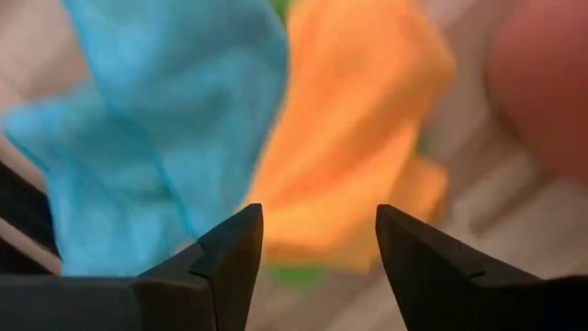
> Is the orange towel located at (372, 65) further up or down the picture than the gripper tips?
Up.
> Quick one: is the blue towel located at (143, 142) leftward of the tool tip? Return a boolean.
True
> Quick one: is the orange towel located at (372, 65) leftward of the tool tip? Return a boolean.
False
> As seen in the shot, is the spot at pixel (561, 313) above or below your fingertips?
Below.
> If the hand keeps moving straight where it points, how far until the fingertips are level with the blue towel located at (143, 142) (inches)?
Approximately 3.2 in.
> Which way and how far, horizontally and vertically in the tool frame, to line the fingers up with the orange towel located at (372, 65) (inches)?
1.2 in to the right; 2.1 in up.
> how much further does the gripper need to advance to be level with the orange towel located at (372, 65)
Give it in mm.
Approximately 67 mm.
